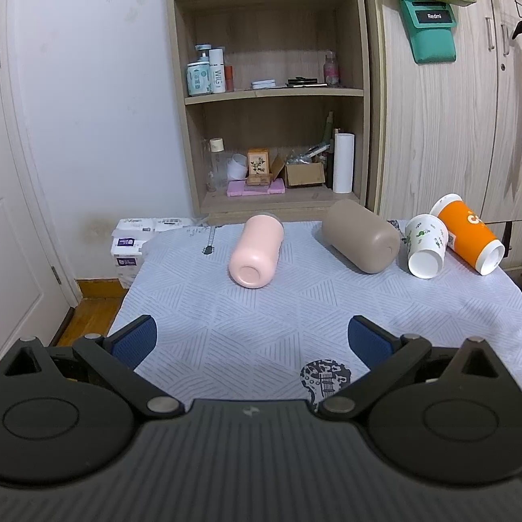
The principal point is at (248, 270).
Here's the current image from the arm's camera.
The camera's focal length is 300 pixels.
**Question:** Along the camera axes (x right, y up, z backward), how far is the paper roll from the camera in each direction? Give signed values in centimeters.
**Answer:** [26.4, 29.4, -76.5]

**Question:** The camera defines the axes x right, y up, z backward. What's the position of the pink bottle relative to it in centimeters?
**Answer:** [0.8, -0.9, -35.8]

